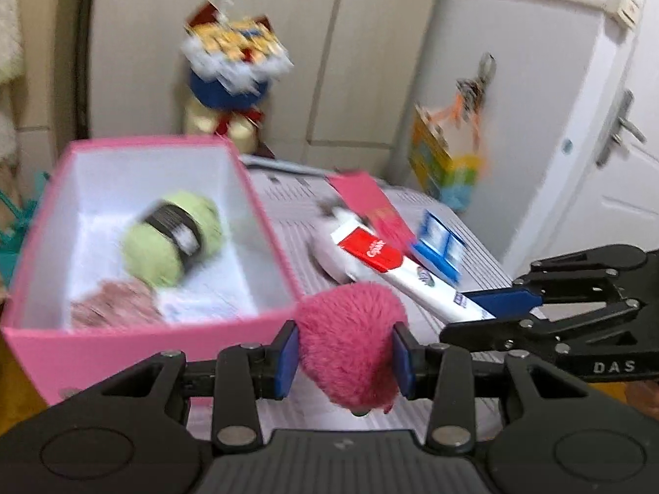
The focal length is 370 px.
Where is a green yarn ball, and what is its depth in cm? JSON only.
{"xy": [164, 243], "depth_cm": 31.4}
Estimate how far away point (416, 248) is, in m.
0.476
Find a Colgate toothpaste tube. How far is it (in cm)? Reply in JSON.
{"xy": [406, 273], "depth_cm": 20.1}
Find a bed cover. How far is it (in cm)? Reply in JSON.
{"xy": [298, 236], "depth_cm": 48.4}
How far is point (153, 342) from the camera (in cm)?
19.2
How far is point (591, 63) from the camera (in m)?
0.592
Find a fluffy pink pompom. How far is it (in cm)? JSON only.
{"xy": [350, 342], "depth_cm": 14.6}
